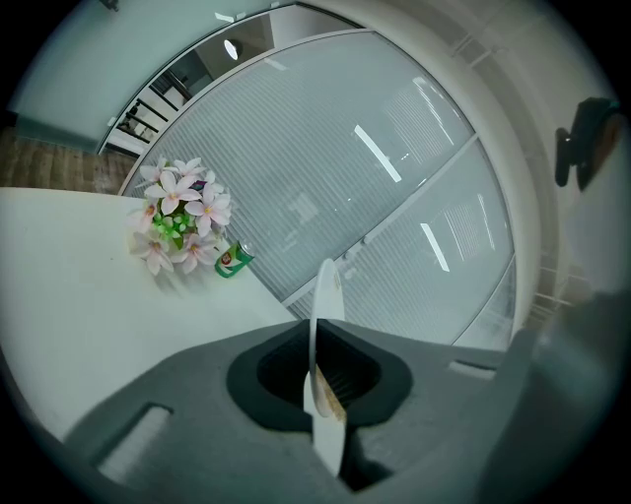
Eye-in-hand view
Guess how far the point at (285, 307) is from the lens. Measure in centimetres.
Approximately 60.3 centimetres.

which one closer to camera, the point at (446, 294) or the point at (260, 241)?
The point at (260, 241), it seems.

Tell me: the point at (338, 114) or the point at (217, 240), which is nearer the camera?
The closer one is the point at (217, 240).

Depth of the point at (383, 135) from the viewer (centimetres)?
Approximately 54.3 centimetres.

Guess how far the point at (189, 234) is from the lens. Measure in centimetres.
That's 18.7 centimetres.

